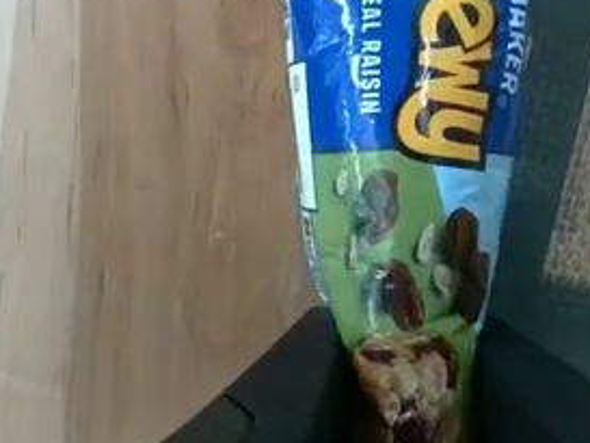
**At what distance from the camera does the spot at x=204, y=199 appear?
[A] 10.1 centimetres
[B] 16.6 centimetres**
A

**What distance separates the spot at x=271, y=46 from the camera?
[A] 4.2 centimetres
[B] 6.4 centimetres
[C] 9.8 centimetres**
C

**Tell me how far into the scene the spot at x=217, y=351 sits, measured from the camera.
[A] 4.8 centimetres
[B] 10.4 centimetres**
B

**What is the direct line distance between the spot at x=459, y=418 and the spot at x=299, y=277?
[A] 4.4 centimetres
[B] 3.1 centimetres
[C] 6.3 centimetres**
B

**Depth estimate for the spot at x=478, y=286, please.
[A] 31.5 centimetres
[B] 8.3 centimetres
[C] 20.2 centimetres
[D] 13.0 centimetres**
B

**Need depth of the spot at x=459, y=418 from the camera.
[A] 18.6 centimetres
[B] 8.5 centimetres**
B

